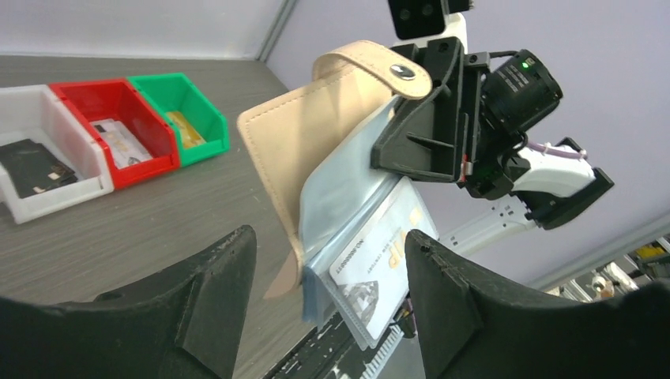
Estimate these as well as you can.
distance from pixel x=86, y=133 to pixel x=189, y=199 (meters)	0.187
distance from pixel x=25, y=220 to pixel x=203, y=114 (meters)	0.354
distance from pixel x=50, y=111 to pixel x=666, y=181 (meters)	1.082
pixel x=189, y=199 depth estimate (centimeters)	61.5
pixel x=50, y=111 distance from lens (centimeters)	50.6
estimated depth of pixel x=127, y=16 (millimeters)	709
